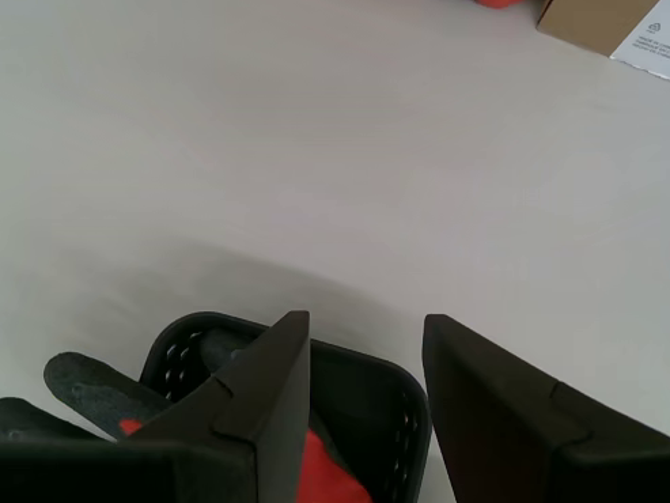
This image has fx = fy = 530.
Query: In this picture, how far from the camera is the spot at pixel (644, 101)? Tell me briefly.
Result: Looks like 33.2 centimeters.
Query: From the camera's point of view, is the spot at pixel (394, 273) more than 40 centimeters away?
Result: No
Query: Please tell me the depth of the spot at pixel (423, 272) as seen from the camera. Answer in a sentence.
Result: Its depth is about 31.2 centimeters.
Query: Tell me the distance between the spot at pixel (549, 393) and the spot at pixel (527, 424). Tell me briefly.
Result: roughly 0.9 centimeters
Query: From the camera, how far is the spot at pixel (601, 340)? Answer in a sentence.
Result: That's 30.4 centimeters.
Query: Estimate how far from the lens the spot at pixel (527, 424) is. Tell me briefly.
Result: Roughly 6.4 centimeters from the viewpoint.
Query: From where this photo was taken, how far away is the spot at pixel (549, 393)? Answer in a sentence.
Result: Its depth is about 7.1 centimeters.
